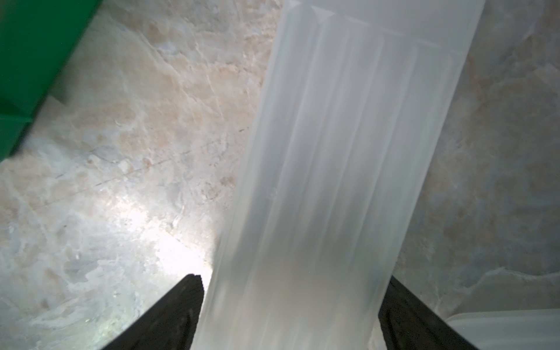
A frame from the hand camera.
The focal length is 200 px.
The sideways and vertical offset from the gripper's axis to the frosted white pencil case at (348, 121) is 3 centimetres right and 7 centimetres up.
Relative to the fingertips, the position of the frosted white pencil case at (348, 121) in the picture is higher.
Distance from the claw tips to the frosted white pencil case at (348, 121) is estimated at 8 centimetres.
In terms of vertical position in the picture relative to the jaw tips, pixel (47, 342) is further down.
